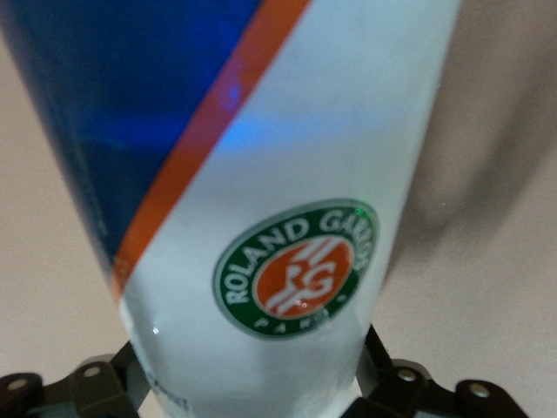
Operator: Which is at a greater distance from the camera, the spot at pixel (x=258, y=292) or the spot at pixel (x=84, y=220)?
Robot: the spot at pixel (x=84, y=220)
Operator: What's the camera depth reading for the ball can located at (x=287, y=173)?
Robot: 5.2 centimetres
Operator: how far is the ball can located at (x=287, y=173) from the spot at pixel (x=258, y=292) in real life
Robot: 2.5 centimetres
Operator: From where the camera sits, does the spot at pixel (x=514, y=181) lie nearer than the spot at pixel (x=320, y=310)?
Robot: no
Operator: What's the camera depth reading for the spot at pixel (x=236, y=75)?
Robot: 4.2 centimetres
